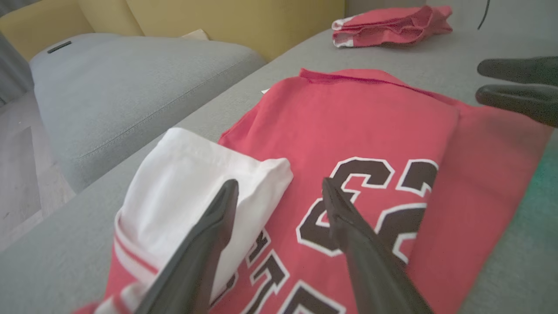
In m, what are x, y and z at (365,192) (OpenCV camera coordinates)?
(0.055, 0.016, 0.135)

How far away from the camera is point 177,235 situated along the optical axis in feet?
0.43

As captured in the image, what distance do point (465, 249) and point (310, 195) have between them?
98 mm

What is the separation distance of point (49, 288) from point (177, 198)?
0.469 ft

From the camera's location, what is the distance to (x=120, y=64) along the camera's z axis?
0.63 meters

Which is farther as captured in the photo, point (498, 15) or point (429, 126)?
point (498, 15)

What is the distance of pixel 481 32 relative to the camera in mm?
333

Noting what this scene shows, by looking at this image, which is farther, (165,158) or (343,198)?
(165,158)

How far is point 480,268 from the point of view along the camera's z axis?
0.393 ft

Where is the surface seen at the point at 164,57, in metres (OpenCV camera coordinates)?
(-0.334, -0.319, 0.608)

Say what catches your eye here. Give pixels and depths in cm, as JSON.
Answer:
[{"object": "black lettering", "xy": [269, 272], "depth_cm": 12.0}]

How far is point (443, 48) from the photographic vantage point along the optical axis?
31.1 centimetres

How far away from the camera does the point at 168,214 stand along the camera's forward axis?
0.14 meters

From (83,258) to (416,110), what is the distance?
30.7 cm

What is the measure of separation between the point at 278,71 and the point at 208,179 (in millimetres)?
266

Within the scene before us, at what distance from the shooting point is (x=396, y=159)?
144 mm

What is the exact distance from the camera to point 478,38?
1.051 feet

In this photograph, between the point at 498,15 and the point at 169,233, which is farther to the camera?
the point at 498,15
